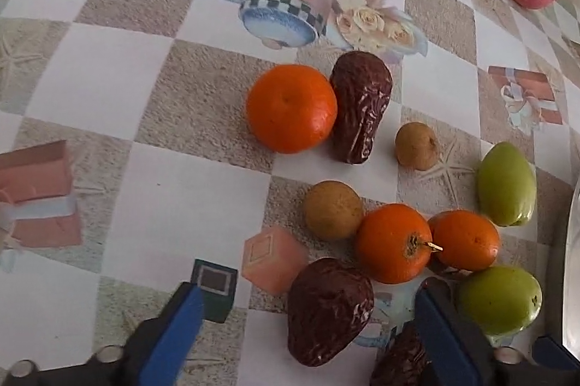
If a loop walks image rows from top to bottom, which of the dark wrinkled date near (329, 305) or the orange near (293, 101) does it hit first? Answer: the orange
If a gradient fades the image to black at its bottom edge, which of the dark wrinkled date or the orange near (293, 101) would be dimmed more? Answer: the dark wrinkled date
